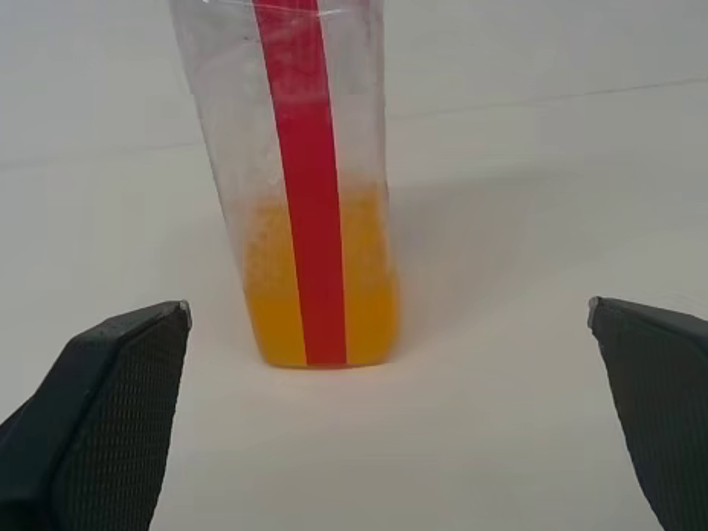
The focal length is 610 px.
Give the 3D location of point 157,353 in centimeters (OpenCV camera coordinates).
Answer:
(-2.8, 1.3, 8.7)

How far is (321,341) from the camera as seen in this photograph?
0.564ft

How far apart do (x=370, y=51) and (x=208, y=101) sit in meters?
0.039

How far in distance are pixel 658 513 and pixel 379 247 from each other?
0.304 ft

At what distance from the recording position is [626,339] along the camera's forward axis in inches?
3.66

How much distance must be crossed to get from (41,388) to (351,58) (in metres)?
0.096

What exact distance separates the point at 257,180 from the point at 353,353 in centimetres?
5.9

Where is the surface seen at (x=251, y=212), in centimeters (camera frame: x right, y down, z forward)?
(-2.6, -1.3, 15.3)

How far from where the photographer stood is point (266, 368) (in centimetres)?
18.1

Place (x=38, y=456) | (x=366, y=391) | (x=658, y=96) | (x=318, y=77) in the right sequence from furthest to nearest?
(x=658, y=96), (x=366, y=391), (x=318, y=77), (x=38, y=456)

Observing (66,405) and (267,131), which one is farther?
(267,131)

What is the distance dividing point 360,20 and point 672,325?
3.48 inches

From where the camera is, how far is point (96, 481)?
65 mm

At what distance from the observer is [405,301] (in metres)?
0.198

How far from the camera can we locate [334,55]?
0.436ft

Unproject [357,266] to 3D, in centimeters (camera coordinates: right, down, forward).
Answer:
(0.1, 0.0, 16.1)

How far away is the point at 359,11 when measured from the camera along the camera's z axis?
0.129 m

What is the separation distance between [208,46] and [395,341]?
0.328 feet

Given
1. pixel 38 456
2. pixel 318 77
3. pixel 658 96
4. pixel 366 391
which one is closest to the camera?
pixel 38 456

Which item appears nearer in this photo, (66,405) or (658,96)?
(66,405)

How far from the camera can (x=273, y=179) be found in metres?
0.148

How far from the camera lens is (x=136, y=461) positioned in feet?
0.250
